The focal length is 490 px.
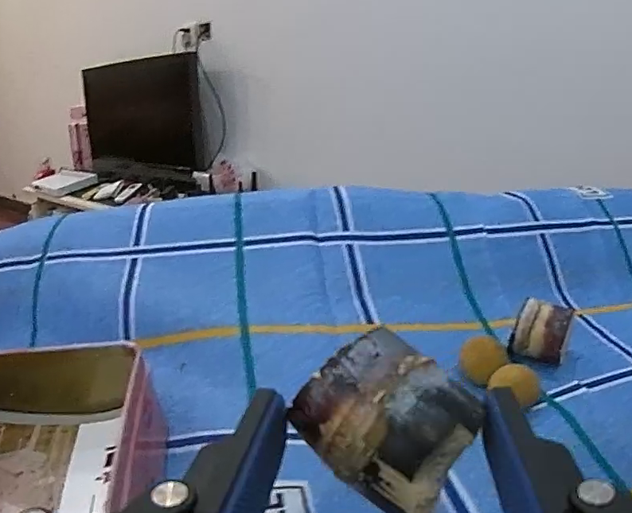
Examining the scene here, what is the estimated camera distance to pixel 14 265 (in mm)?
326

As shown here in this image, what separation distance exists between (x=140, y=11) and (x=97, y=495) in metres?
2.110

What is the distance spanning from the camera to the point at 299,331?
29.2 cm

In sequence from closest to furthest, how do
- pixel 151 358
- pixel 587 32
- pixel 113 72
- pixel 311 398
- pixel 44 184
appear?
pixel 311 398
pixel 151 358
pixel 587 32
pixel 113 72
pixel 44 184

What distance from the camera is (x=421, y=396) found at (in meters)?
0.103

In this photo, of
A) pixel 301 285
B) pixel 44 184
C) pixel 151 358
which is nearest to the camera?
pixel 151 358

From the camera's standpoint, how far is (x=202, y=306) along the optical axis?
0.304m

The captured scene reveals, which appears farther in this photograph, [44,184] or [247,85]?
[44,184]

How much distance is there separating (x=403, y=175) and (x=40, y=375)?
4.262 feet

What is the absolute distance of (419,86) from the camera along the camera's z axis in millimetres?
1295

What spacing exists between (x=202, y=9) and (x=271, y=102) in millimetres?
493

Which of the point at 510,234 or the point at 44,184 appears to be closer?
the point at 510,234

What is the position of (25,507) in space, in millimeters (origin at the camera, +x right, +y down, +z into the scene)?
(-140, 112, 175)

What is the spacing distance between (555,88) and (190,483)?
127.5 centimetres

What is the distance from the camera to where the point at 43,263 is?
0.324 meters

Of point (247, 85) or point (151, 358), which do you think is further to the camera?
point (247, 85)

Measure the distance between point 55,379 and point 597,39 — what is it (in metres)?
1.269

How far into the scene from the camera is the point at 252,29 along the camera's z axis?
154.0 centimetres

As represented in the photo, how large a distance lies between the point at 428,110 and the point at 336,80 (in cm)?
31.5

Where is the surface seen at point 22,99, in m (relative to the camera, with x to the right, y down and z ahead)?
(-1.958, -1.032, 2.663)

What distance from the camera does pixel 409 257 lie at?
1.113 feet

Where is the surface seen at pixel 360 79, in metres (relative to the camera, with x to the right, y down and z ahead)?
(0.123, -0.531, 1.385)

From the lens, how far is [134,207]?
37.2 cm
